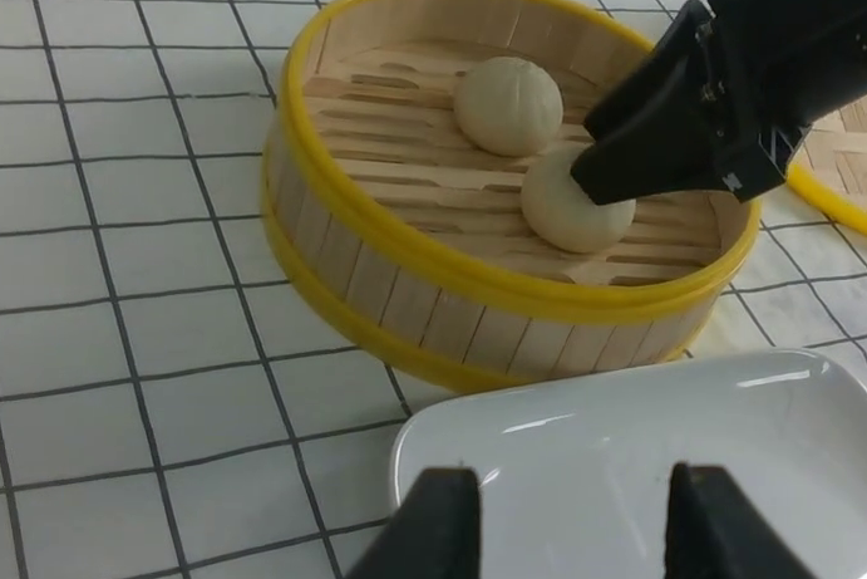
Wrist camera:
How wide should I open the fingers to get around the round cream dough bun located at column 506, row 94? 49mm
